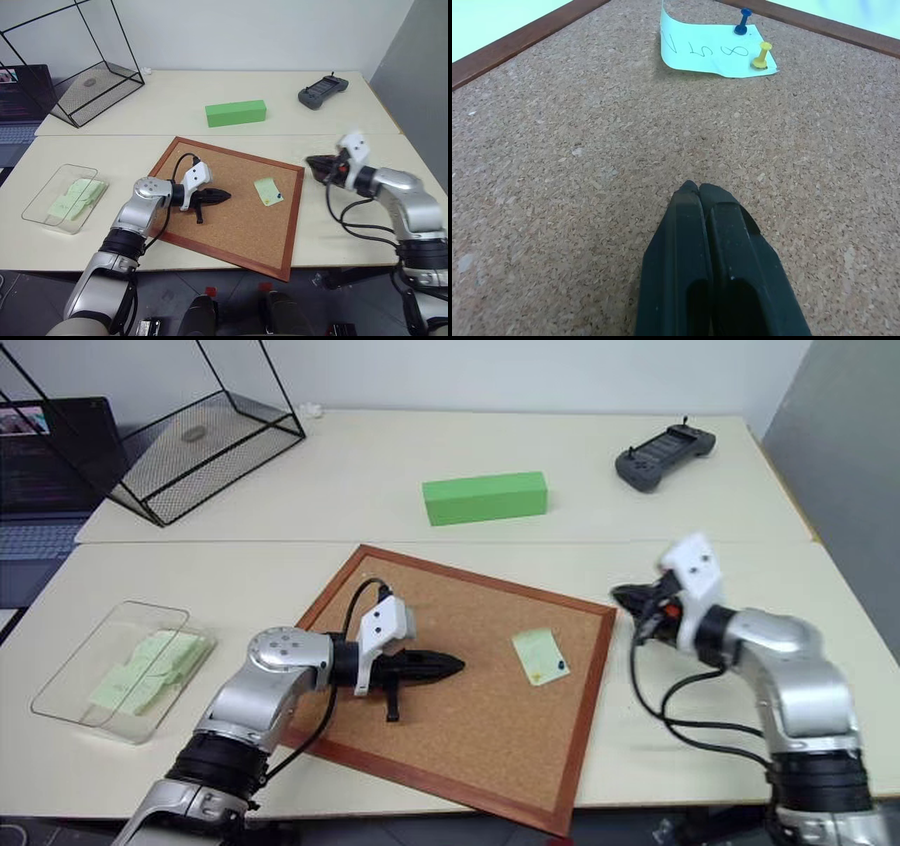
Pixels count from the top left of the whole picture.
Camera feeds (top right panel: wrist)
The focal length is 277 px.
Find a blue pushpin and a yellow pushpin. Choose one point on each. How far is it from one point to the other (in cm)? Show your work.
Blue pushpin: at (742, 21), depth: about 16.7 cm
Yellow pushpin: at (760, 57), depth: about 14.9 cm
Difference across the image: about 3.0 cm
Depth difference = 16.7 - 14.9 = 1.8 cm
Straight-line distance = sqrt(difference across the image^2 + depth difference^2) = sqrt(3.0^2 + 1.8^2) = 3.5 cm
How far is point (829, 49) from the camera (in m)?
0.168
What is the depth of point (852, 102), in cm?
14.1
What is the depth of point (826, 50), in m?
0.168
